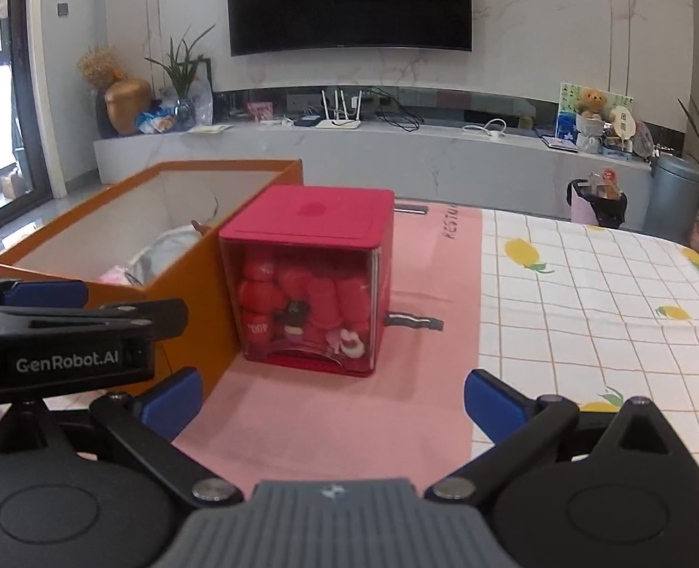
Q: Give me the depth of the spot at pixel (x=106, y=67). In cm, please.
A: 188.2 cm
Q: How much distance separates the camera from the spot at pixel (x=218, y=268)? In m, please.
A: 0.295 m
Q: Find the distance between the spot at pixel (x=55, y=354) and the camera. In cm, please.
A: 9.1 cm
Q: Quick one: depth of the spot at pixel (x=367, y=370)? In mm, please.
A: 313 mm
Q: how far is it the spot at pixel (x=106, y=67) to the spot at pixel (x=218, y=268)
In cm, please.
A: 246.3 cm
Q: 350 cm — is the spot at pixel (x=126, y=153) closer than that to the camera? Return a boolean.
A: true
